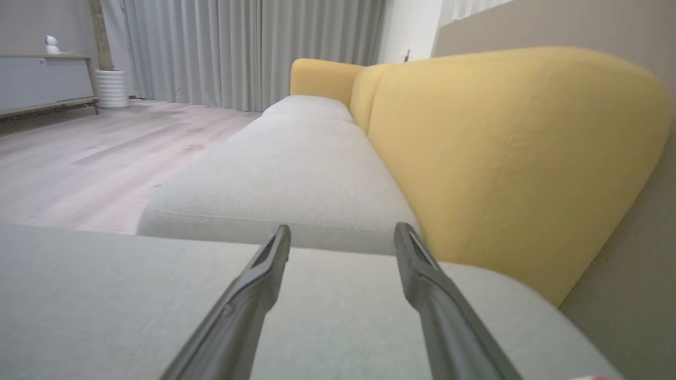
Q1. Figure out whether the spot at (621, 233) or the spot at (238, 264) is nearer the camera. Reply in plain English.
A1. The spot at (238, 264), by the look of it.

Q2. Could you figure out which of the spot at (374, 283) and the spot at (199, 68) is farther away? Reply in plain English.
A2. The spot at (199, 68) is further.

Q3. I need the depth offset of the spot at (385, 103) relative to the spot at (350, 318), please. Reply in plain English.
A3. The spot at (385, 103) is 87.7 centimeters farther back.

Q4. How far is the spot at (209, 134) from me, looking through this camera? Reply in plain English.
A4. The spot at (209, 134) sits about 213.9 centimeters away.

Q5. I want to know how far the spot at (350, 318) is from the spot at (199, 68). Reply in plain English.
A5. ~382.9 centimeters

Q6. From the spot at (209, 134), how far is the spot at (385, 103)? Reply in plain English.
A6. It comes to 163.2 centimeters.

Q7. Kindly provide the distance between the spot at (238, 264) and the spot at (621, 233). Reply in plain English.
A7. Best guess: 65.3 centimeters.

